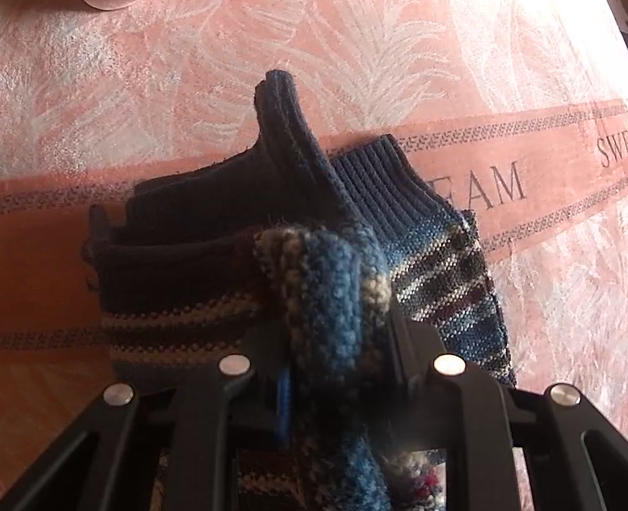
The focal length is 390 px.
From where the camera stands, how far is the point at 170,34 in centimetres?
27.4

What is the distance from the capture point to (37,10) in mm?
234

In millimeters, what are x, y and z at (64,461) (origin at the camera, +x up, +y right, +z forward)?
(-41, -47, 54)

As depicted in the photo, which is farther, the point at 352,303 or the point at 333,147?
the point at 333,147

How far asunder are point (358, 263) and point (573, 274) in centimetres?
41.5

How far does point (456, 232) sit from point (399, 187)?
62mm

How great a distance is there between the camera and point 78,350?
0.835 feet

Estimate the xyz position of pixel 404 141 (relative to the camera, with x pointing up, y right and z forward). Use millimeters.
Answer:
(102, 81, 328)

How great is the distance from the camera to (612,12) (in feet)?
3.788

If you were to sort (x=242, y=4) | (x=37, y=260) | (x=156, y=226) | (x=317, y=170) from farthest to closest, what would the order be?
(x=242, y=4) → (x=37, y=260) → (x=156, y=226) → (x=317, y=170)

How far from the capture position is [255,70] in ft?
0.966

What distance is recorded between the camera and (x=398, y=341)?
0.283 feet

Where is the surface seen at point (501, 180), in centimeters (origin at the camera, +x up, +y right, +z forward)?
(7.3, 19.1, 35.6)

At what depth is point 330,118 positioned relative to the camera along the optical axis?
12.27 inches

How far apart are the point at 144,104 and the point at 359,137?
0.185 metres

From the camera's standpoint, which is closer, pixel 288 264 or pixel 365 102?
pixel 288 264

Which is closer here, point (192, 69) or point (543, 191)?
point (192, 69)

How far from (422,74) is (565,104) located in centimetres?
22.6

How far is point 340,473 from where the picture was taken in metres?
0.083

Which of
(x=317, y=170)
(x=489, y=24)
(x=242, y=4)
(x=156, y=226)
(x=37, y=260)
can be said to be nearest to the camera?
(x=317, y=170)

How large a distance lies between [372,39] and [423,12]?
0.079 meters

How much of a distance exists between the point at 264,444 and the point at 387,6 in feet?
1.291

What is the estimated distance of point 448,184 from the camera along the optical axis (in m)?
0.337
